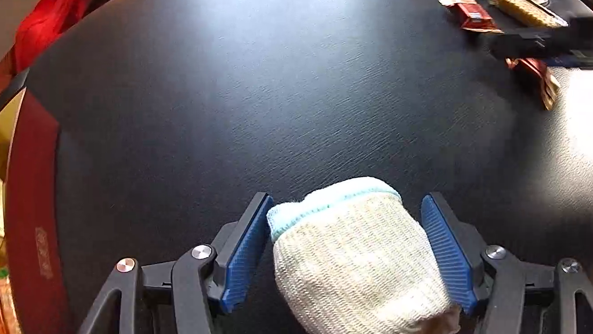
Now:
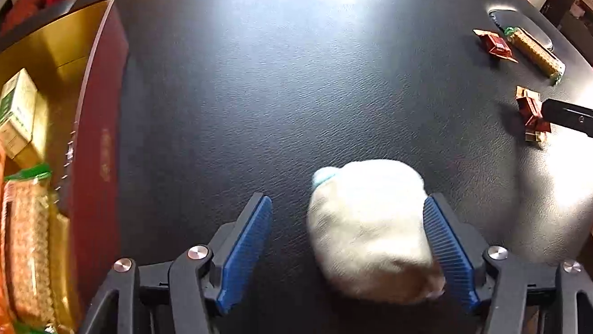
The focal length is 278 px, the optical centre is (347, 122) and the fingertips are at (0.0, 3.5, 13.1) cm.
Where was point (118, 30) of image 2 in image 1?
[39, 113]
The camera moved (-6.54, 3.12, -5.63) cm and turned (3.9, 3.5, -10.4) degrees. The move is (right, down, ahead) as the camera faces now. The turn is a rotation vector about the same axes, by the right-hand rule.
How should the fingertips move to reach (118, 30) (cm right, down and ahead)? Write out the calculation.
Match in image 1: (39, 113)
Lens distortion: too large to triangulate
Depth ≈ 16.1 cm
Right of the camera ≈ -18.8 cm
Down from the camera ≈ -7.5 cm
Offset = (right, down, depth) - fingertips = (-18.8, -7.5, 16.1) - (0.0, 3.5, 13.1) = (-18.8, -11.0, 3.0) cm
If I closed now, would that point be between the fingertips? no
